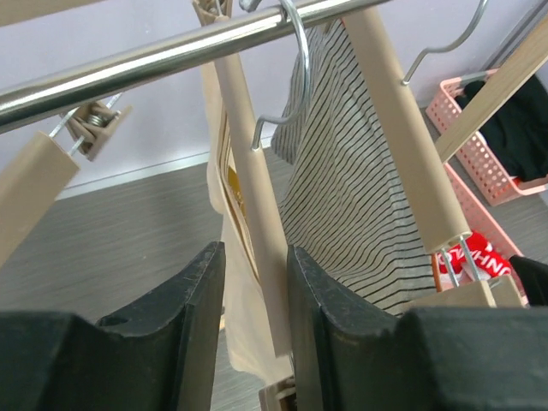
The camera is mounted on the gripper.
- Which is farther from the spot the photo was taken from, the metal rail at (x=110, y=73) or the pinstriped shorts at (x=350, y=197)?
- The pinstriped shorts.
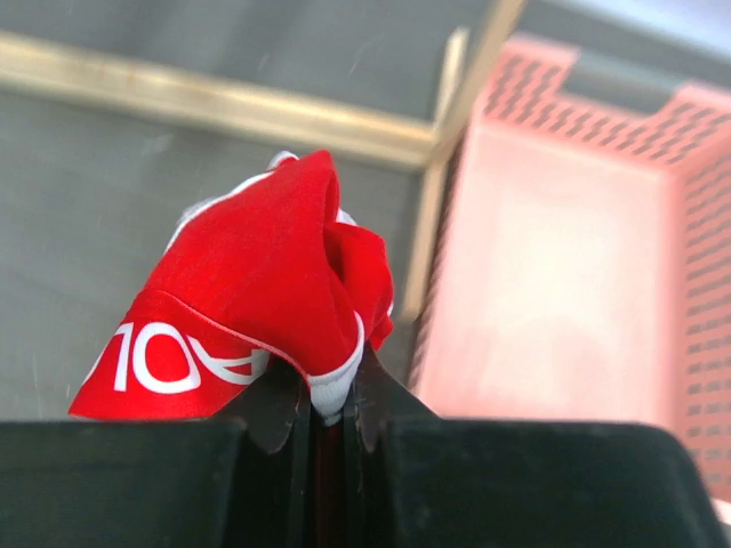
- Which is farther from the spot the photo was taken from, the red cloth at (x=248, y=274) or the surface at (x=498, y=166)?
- The surface at (x=498, y=166).
